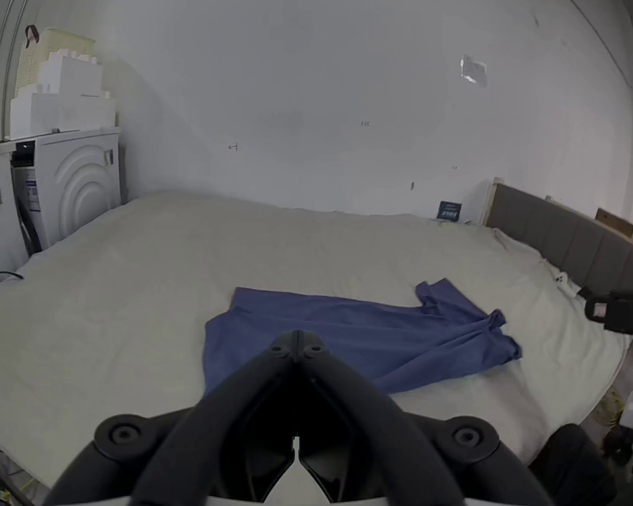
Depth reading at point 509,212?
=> 117.6 cm
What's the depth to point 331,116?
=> 110.0 cm
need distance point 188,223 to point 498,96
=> 189.9 cm
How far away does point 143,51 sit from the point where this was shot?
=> 77.9 cm
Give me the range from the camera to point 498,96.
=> 112.2 cm
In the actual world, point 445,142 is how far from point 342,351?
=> 133.5 cm
